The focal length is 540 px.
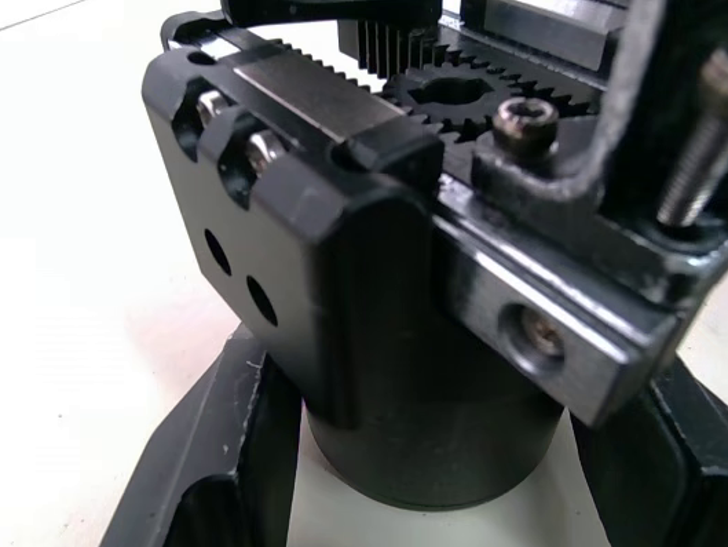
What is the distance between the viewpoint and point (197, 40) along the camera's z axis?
74mm

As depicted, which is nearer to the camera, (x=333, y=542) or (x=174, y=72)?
(x=174, y=72)

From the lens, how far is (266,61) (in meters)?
0.067

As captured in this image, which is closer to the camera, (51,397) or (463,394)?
(463,394)

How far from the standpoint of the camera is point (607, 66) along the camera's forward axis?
0.221 ft

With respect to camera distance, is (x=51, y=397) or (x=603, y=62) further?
(x=51, y=397)

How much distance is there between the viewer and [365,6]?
80mm

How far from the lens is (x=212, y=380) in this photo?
2.71 inches

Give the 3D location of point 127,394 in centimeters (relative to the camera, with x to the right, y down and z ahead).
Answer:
(-4.7, 2.4, 10.8)

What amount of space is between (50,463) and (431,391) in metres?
0.075

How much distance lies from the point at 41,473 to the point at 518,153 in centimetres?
9.7

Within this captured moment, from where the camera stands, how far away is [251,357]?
0.235 ft

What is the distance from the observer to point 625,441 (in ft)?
0.223

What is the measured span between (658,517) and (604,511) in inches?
0.49

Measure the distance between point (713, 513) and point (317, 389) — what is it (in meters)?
0.046

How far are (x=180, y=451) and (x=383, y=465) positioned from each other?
0.033 metres

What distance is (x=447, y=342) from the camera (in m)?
0.061

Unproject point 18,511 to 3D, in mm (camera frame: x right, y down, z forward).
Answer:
(-59, 40, 93)

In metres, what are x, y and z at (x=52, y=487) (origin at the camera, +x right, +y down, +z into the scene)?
(-0.054, 0.037, 0.096)

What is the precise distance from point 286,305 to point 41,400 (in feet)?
0.254

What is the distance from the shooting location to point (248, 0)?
0.239ft
